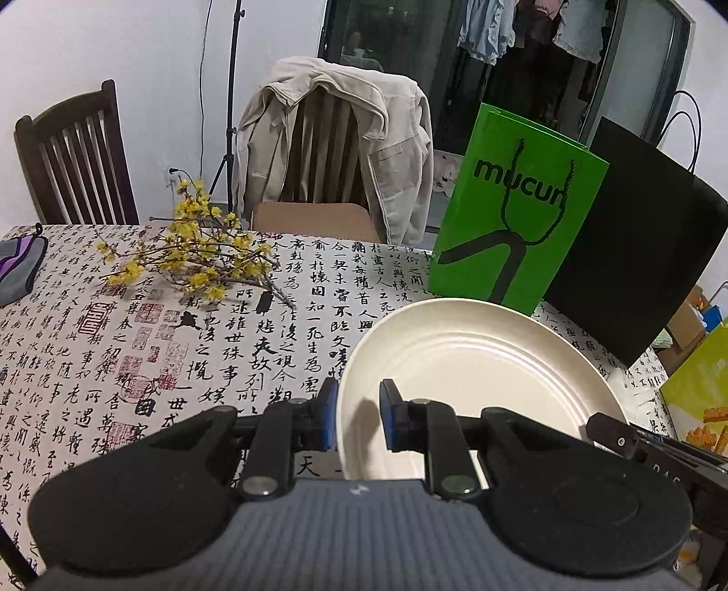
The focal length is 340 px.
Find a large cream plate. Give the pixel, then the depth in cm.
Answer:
(478, 368), 22.0 cm

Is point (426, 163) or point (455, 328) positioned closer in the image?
point (455, 328)

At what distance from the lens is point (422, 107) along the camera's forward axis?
0.95 meters

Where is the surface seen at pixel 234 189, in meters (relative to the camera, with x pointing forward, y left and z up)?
(1.108, 0.451, 0.402)

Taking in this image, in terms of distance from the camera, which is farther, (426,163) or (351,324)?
(426,163)

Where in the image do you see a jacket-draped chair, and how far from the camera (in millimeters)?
[336,154], 1067 millimeters

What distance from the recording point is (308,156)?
1063mm

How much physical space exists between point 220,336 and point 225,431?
33.2 centimetres

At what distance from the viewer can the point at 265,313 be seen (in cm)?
42.5

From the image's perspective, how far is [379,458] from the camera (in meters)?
0.15

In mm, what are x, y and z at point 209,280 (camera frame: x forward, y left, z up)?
(408, 194, 29)

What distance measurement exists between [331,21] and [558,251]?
5.462 ft

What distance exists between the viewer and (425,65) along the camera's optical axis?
4.985ft

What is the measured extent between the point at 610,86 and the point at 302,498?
2607 millimetres

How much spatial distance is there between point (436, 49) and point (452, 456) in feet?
6.58

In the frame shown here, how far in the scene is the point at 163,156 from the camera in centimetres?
122.3

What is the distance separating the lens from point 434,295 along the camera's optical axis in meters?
0.51

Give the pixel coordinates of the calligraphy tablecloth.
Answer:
(137, 364)

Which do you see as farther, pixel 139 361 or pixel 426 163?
pixel 426 163

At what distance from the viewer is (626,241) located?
0.40 m
